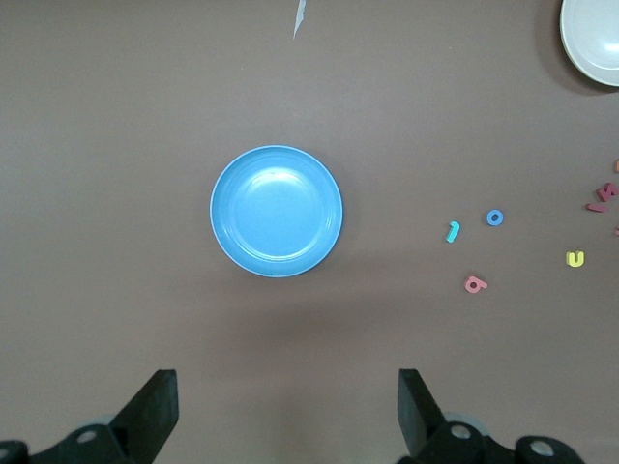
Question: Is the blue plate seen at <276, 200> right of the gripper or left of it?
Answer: Left

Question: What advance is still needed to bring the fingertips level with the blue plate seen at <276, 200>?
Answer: Around 421 mm

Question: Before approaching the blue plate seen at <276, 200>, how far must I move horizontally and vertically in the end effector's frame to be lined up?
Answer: 46 mm to the left, then 80 mm up

